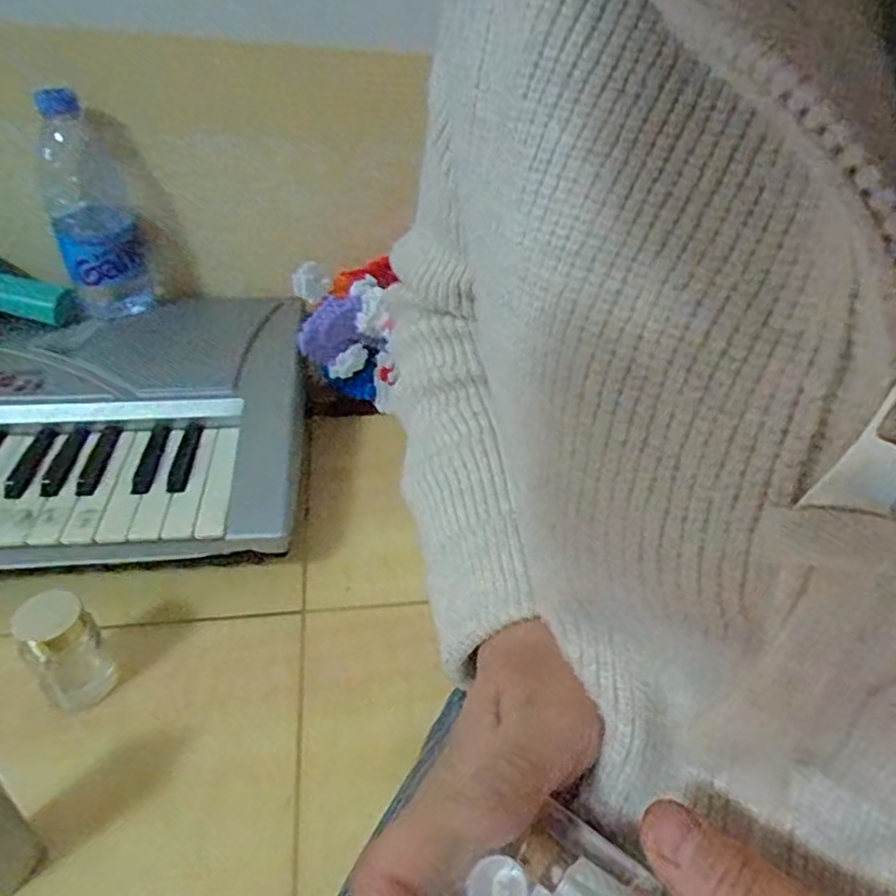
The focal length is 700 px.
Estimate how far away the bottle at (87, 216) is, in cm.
64.4
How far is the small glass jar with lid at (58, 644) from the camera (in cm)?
45.8
